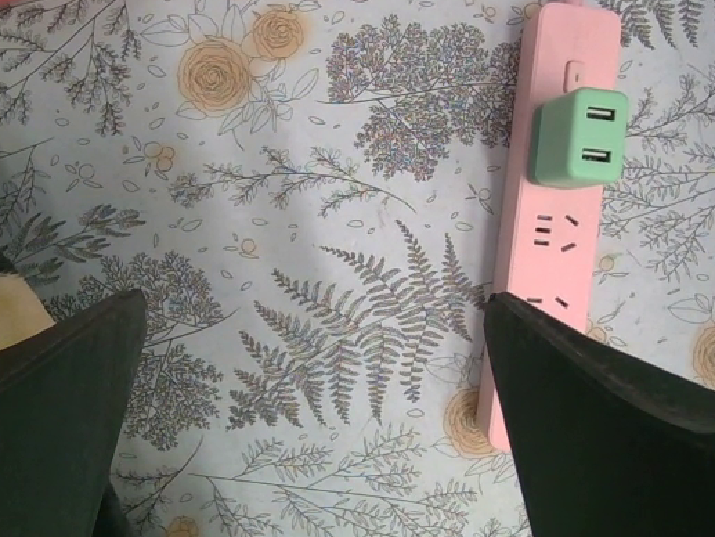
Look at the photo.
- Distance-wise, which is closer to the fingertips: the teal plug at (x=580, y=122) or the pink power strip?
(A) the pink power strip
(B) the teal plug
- (B)
